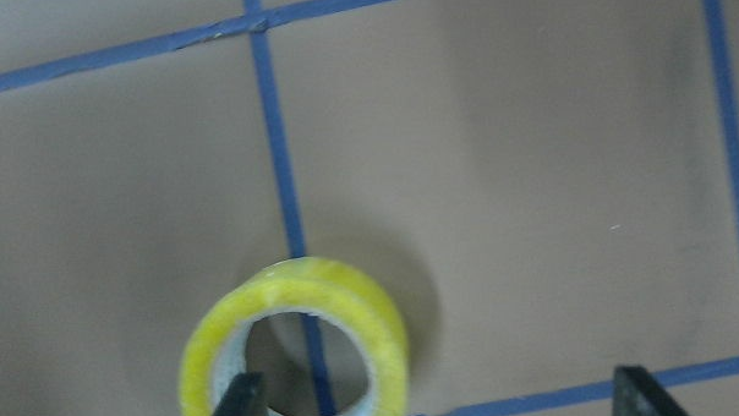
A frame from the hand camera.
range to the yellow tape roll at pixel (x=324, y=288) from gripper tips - 0.119 m
